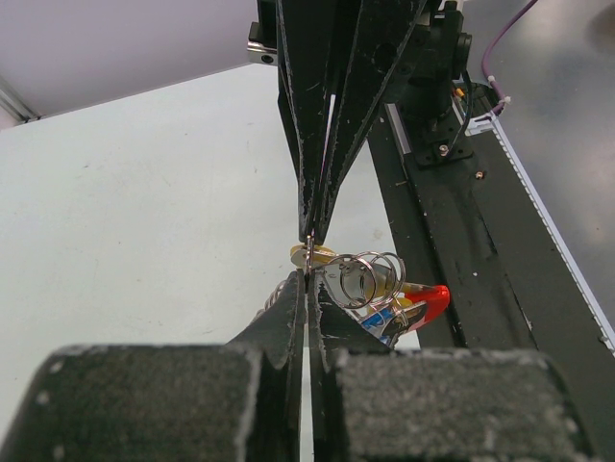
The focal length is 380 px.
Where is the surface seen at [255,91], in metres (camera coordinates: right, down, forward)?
(-0.097, -0.246, 0.648)

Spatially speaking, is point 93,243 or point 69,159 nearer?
point 93,243

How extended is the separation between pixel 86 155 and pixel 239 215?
0.35 metres

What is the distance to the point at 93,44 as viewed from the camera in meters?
0.72

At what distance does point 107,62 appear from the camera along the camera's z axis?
74.6 cm

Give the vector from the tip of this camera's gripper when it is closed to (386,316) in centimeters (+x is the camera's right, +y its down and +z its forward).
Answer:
(4.0, 2.4, 3.9)

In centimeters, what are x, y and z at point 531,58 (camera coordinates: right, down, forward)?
(32.9, -26.1, 55.2)

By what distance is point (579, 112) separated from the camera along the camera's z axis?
0.48 metres

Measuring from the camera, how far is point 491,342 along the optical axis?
356 mm

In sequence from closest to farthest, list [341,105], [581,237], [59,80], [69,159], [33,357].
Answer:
[341,105] → [581,237] → [33,357] → [69,159] → [59,80]

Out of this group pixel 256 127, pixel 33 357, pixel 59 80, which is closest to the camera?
pixel 33 357

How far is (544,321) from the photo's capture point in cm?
35.5

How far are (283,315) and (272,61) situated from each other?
5.70 inches

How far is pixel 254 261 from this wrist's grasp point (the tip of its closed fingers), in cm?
32.2

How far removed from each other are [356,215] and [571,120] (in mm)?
304

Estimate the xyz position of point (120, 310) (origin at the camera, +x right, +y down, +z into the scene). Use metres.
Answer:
(-0.238, 0.096, 0.467)

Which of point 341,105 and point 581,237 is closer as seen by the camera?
point 341,105

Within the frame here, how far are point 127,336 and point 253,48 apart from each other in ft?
1.26

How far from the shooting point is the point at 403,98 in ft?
1.66

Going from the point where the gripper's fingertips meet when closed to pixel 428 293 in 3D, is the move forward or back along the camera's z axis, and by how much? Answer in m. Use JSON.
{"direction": "forward", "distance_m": 0.047}

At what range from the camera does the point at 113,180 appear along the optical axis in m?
0.60

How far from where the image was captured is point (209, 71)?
0.78 meters

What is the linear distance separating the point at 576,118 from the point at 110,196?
2.191 ft

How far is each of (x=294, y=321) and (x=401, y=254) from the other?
0.36 meters

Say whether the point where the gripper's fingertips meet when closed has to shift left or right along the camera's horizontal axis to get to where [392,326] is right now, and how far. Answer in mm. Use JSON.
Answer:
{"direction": "right", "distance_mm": 44}

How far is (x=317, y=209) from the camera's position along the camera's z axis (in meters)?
0.16
